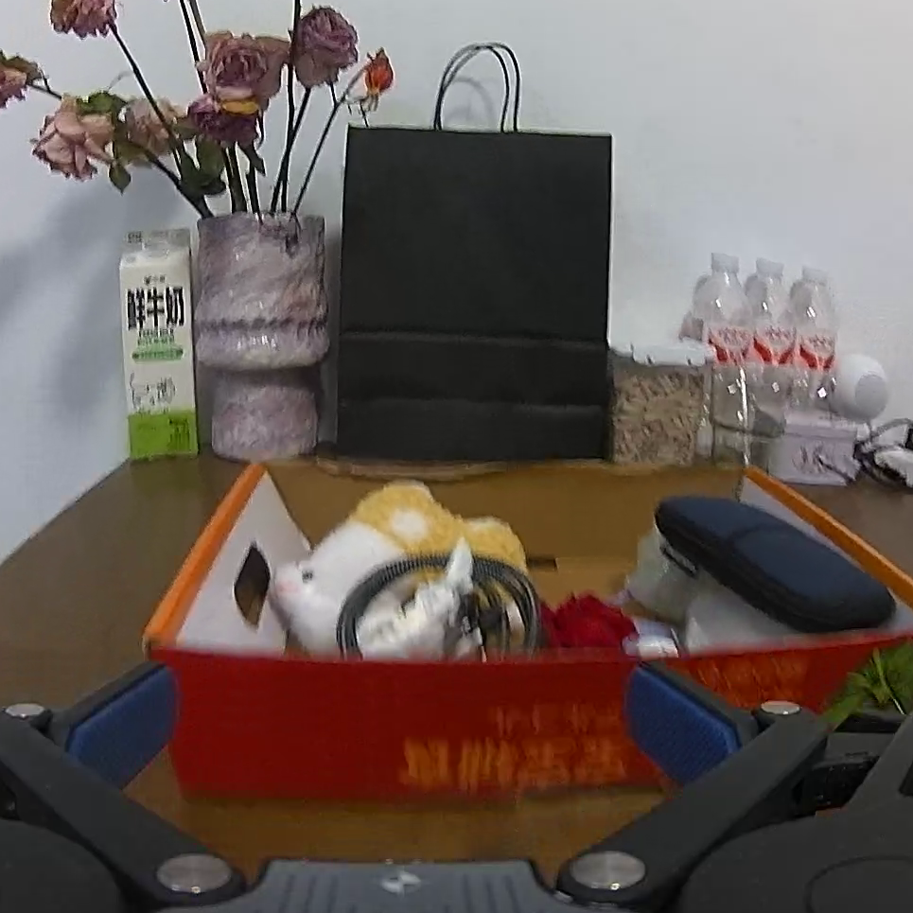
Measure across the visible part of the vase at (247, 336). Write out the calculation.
Physical size ~ 13.0 cm
Opposite edges: (194, 338), (327, 334)
Size in pixels = sqrt((327 - 194)**2 + (338 - 334)**2) = 133 px
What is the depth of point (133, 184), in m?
0.707
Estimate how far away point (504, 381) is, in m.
0.654
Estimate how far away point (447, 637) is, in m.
0.281
